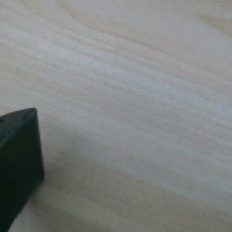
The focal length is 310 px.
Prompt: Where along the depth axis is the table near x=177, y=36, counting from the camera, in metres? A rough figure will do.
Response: Approx. 0.12 m

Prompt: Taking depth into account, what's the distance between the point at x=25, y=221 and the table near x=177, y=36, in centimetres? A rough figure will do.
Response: Approx. 8 cm

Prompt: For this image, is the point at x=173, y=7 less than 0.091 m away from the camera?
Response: Nope

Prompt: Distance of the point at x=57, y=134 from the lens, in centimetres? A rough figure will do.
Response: Approx. 11 cm

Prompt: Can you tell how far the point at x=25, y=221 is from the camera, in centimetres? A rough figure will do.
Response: Approx. 10 cm

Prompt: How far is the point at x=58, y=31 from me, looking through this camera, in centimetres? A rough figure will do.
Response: Approx. 13 cm

